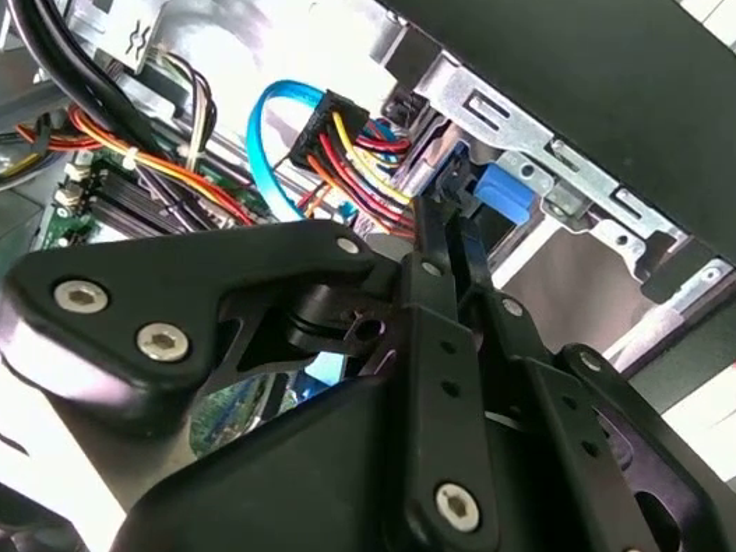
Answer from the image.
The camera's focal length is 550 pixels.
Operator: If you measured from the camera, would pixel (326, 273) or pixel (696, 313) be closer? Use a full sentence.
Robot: Between pixel (326, 273) and pixel (696, 313), the lens is nearest to pixel (326, 273).
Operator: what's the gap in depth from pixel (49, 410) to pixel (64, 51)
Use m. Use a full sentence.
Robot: The front-to-back separation from pixel (49, 410) back to pixel (64, 51) is 0.120 m.
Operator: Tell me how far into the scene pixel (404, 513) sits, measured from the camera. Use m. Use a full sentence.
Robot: The distance from the camera to pixel (404, 513) comes out to 0.062 m.
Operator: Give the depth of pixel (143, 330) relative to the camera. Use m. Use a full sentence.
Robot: From the viewpoint of this photo, pixel (143, 330) is 0.074 m away.
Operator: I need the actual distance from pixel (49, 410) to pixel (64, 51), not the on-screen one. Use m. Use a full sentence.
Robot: The actual distance between pixel (49, 410) and pixel (64, 51) is close to 0.164 m.
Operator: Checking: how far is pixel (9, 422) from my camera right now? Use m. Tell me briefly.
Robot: Measured from the camera, pixel (9, 422) is 0.081 m away.
